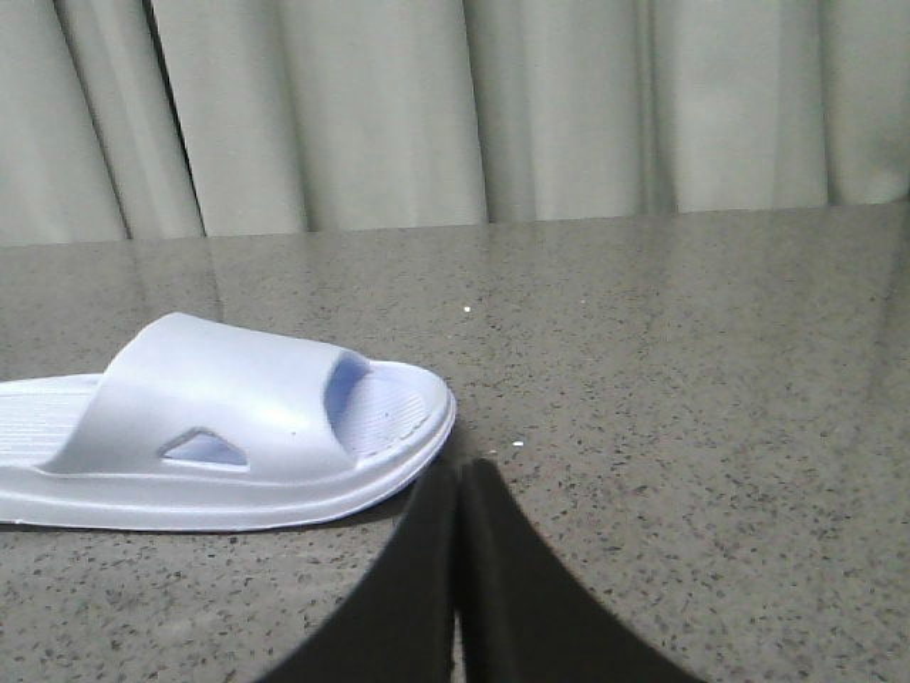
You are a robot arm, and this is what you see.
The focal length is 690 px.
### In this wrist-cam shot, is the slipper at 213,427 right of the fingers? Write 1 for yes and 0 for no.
0

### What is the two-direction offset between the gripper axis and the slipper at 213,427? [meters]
left by 0.086 / down by 0.049

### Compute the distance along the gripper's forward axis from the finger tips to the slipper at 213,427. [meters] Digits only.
0.121

